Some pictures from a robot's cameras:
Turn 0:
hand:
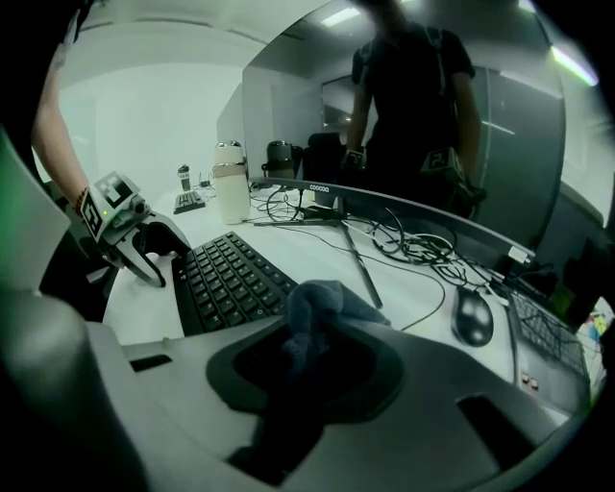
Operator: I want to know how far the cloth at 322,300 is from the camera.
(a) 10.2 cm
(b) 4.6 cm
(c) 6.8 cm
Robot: (a) 10.2 cm
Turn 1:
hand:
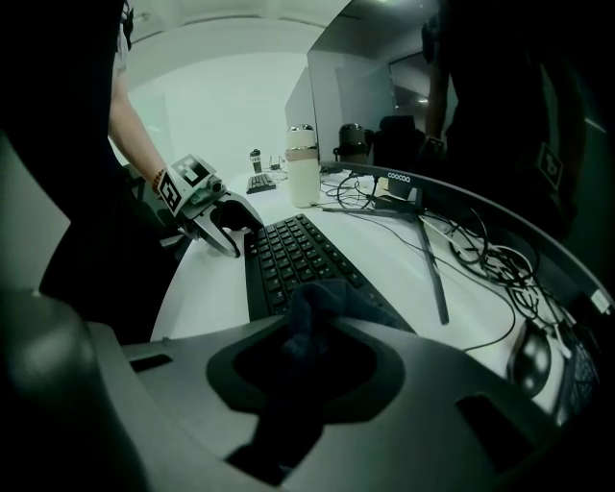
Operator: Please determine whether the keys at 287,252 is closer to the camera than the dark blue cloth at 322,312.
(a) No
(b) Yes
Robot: (a) No
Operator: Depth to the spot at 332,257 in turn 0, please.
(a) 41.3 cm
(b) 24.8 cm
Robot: (b) 24.8 cm
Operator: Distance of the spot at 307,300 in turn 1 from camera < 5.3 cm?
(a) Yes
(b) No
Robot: (b) No
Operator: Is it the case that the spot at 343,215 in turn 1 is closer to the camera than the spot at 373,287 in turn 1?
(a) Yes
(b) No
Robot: (b) No
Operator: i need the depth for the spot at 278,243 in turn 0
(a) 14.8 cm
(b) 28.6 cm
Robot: (b) 28.6 cm
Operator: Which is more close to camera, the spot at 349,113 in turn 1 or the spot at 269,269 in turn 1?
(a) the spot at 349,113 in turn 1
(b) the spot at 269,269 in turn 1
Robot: (b) the spot at 269,269 in turn 1
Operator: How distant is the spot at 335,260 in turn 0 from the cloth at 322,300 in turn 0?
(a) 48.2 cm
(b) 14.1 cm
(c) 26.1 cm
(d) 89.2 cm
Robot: (b) 14.1 cm
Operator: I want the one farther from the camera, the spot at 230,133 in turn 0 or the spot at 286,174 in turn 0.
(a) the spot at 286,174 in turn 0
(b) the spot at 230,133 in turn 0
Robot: (b) the spot at 230,133 in turn 0
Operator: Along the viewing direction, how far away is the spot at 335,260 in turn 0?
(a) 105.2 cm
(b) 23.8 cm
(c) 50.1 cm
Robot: (b) 23.8 cm
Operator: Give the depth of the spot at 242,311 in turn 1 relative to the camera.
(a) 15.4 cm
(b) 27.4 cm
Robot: (a) 15.4 cm
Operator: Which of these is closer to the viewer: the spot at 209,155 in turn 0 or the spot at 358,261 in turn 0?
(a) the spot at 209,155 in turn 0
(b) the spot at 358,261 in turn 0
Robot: (b) the spot at 358,261 in turn 0
